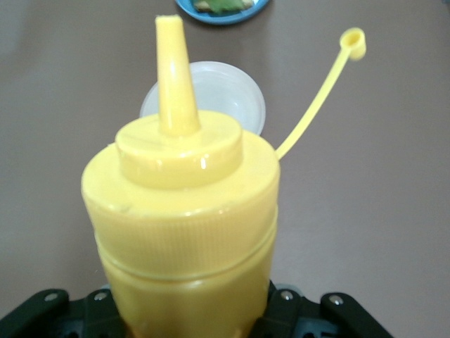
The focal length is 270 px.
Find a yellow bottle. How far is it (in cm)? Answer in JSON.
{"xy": [180, 195], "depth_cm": 6.7}
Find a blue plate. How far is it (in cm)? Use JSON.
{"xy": [228, 17], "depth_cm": 50.0}
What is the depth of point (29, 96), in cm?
51.7
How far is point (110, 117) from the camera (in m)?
0.480
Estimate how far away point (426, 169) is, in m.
0.391
